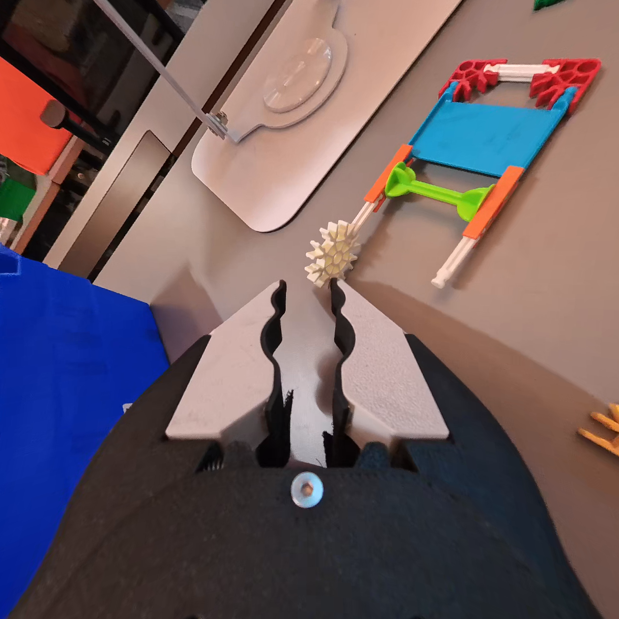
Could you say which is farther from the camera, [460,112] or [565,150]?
[460,112]

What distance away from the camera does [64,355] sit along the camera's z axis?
0.151m

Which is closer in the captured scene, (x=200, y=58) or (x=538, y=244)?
(x=538, y=244)

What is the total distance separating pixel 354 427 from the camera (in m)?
0.070

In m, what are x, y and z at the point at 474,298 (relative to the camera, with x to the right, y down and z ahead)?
(0.079, -0.005, 0.124)

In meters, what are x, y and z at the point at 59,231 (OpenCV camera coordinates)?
(-1.326, -0.411, 1.377)

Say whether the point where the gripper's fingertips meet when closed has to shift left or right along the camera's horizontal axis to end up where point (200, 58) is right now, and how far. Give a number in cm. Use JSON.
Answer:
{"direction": "left", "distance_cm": 13.3}

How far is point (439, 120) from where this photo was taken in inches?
5.73

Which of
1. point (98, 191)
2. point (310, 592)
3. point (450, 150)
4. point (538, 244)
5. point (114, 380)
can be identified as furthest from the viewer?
point (98, 191)

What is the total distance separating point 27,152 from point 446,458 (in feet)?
5.822

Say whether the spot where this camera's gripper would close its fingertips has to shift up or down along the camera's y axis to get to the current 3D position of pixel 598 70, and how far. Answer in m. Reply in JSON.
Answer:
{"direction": "up", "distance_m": 0.095}

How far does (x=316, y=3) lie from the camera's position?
0.222 m

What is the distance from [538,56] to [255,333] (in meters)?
0.200

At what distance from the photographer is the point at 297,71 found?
20.6 cm

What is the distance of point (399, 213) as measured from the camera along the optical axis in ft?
0.499

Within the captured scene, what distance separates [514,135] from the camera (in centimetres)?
12.6

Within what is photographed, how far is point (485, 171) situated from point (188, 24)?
12.138 feet

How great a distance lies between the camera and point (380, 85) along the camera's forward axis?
0.174m

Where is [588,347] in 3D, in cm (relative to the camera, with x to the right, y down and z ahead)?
(11.0, 1.5, 10.2)

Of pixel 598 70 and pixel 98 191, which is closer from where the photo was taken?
pixel 598 70

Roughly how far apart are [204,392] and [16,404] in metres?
0.113

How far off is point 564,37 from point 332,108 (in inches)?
4.97

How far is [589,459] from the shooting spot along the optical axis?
95 millimetres

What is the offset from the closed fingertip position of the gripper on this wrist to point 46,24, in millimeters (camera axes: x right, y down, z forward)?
(-731, -775, 570)

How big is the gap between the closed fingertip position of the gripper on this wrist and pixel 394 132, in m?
0.112

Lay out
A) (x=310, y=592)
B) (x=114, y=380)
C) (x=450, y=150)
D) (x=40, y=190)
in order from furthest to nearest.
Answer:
1. (x=40, y=190)
2. (x=114, y=380)
3. (x=450, y=150)
4. (x=310, y=592)

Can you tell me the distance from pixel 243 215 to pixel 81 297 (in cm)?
13.3
